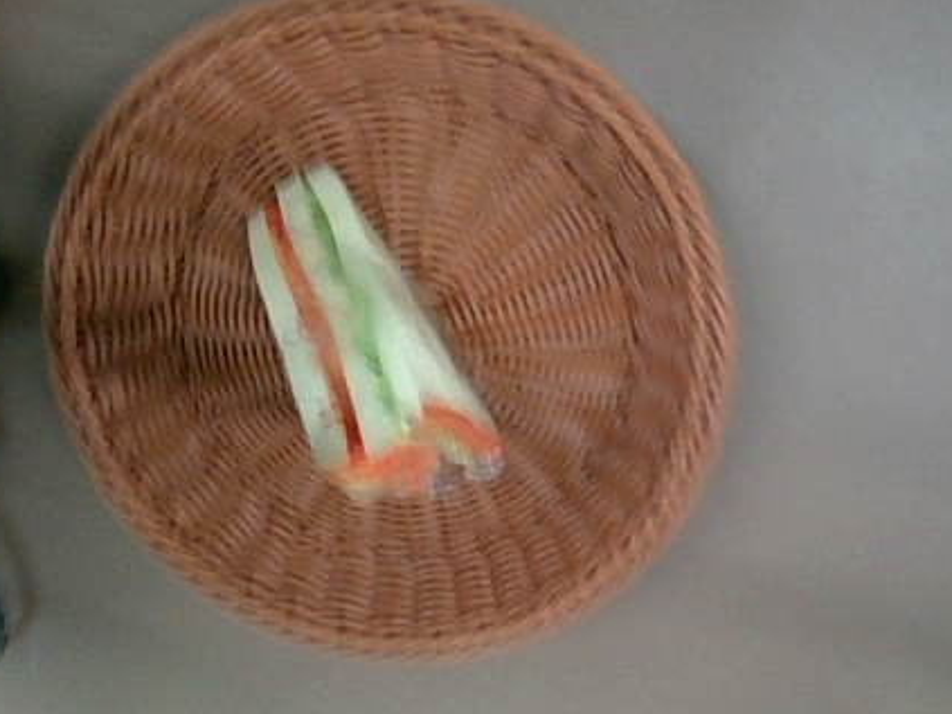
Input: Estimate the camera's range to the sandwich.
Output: 31.5 cm.
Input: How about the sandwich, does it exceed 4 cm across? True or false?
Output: True.
